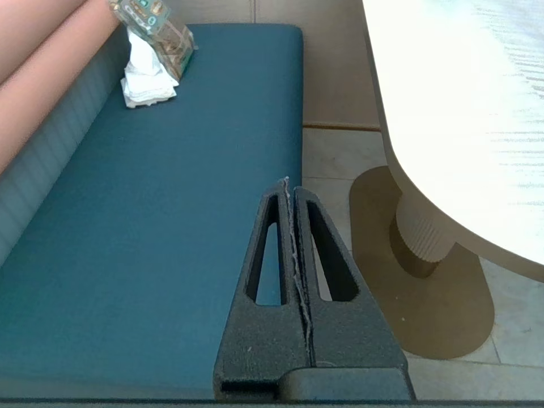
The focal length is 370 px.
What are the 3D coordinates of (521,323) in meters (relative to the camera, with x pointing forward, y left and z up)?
(1.132, -0.744, -0.358)

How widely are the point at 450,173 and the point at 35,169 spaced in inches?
27.08

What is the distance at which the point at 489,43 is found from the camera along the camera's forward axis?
537 millimetres

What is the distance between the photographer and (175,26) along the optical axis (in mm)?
1006

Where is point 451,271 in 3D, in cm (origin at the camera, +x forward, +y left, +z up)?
(120.0, -57.1, -21.5)

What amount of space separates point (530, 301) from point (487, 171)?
107.9cm

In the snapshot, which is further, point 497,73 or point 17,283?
point 17,283

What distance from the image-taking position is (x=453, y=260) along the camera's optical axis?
1.23 meters

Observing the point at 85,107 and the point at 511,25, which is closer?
the point at 511,25

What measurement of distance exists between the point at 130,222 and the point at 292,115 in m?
0.47

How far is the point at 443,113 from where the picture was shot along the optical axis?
41.1cm

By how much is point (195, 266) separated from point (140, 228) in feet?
0.44

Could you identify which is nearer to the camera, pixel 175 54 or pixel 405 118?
pixel 405 118

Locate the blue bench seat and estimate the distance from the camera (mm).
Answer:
[145,226], 643 mm

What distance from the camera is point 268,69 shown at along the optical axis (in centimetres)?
103.3

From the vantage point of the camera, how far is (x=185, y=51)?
3.404ft

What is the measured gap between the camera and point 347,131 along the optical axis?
1.70m

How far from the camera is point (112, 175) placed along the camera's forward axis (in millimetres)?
733
